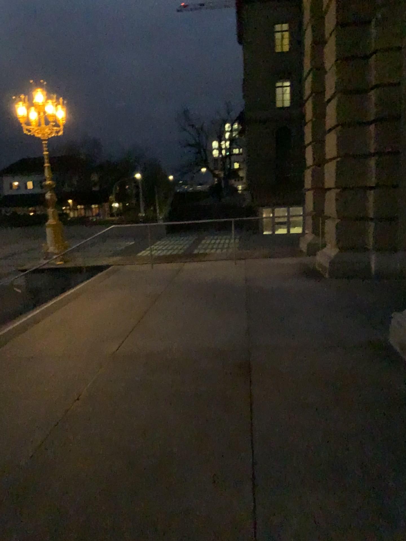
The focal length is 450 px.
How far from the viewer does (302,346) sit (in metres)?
4.33

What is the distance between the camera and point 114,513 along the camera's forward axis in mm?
2230

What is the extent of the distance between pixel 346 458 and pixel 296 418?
1.65ft

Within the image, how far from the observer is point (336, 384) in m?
3.49

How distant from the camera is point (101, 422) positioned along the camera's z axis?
311cm

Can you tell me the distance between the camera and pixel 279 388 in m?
3.48

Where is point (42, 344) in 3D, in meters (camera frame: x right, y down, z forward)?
(-1.71, 0.85, 4.82)

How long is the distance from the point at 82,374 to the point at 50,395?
416 mm

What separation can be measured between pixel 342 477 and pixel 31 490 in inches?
65.9

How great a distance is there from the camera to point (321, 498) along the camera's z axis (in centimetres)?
226

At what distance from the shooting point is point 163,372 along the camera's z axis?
3.92 m

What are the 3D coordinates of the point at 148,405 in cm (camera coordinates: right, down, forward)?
(-40, 104, 333)

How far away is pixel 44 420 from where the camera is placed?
318 centimetres

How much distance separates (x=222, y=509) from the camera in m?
2.22

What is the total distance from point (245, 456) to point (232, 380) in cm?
106

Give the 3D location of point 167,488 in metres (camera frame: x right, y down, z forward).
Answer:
(-0.19, 1.19, 2.40)
